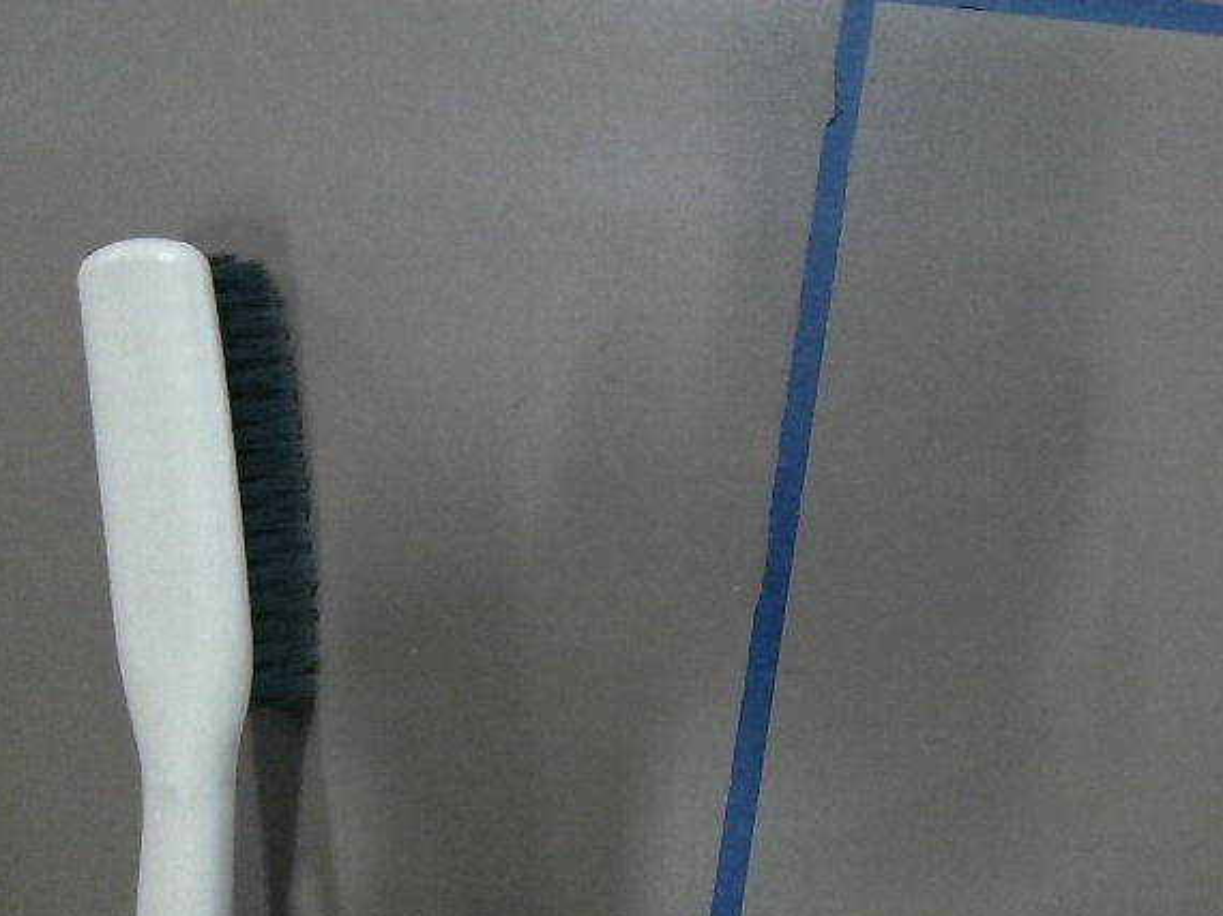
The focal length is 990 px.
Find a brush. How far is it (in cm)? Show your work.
Position in the image: (185, 333)
Endpoints: (117, 638), (314, 624)
Size in the image = sqrt((314 - 117)^2 + (638 - 624)^2) = 197 px
Physical size ≈ 6.0 cm
Distance from the camera = focal length * physical size / size in the image = 990 * 6.0 / 197 = 30.2 cm
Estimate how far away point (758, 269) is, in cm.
32.6
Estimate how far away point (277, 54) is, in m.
0.338
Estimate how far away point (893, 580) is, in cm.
32.3
